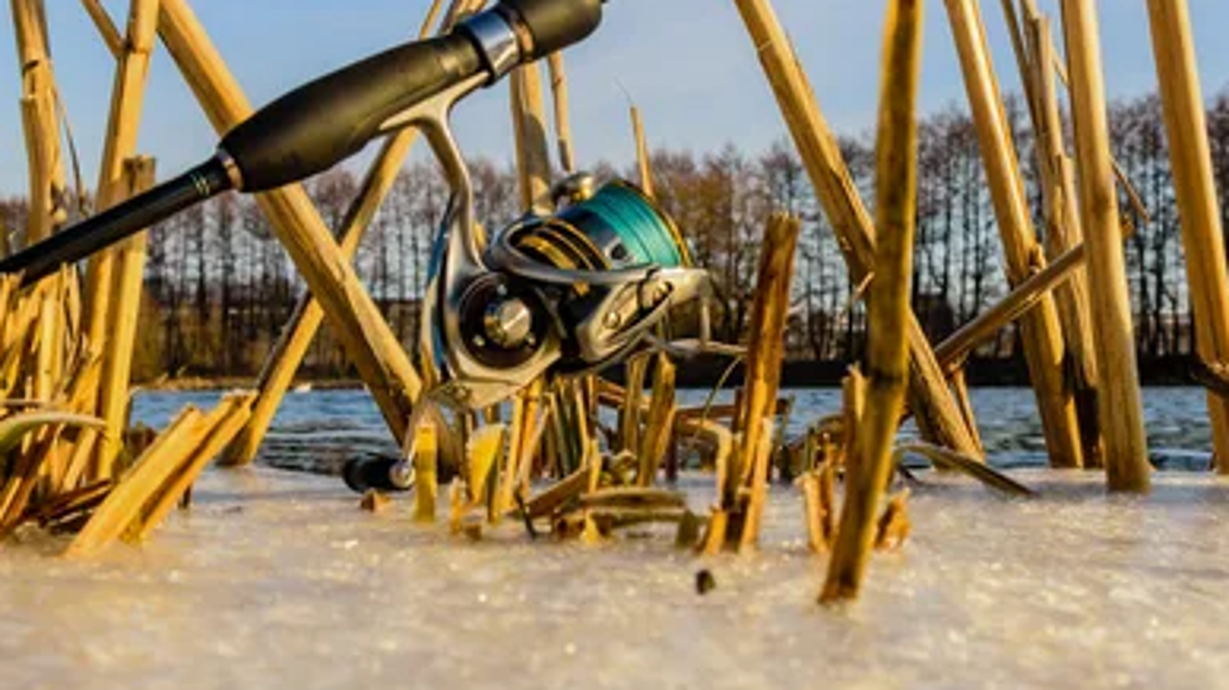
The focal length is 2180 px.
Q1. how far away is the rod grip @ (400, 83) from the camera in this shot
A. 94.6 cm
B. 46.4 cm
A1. A.

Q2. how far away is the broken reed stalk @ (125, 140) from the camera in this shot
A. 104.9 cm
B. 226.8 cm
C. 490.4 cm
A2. A.

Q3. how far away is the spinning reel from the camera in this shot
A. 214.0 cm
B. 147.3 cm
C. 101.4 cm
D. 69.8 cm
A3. C.

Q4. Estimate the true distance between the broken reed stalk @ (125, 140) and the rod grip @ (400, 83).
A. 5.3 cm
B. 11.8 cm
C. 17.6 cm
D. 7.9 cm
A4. C.

